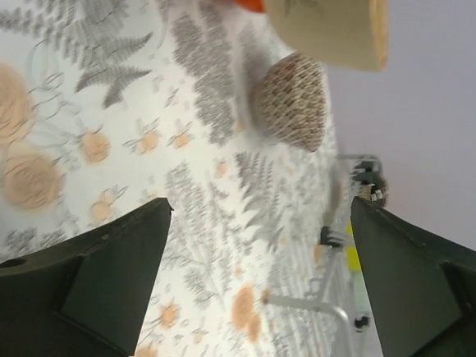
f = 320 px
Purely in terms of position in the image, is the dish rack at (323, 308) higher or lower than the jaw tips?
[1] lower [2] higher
1
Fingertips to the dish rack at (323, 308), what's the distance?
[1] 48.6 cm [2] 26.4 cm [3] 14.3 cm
2
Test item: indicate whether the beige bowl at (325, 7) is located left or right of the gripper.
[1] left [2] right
2
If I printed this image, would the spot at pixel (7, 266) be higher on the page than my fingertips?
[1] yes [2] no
2
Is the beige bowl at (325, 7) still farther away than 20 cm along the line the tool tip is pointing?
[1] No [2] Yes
1
